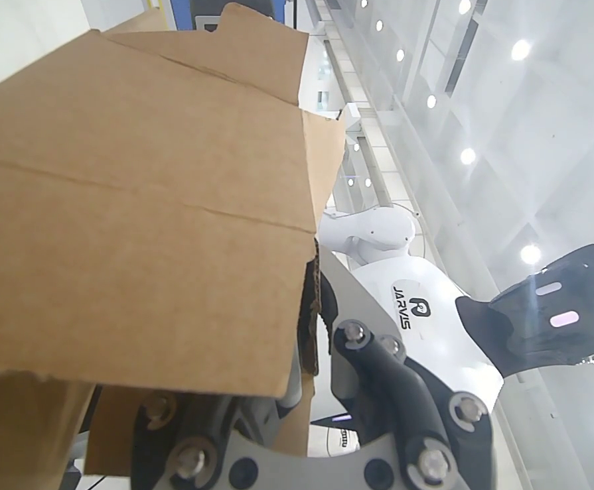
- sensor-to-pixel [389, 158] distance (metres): 6.2
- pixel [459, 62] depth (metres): 5.0
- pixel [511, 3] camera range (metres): 4.0
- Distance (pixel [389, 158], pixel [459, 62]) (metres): 2.0
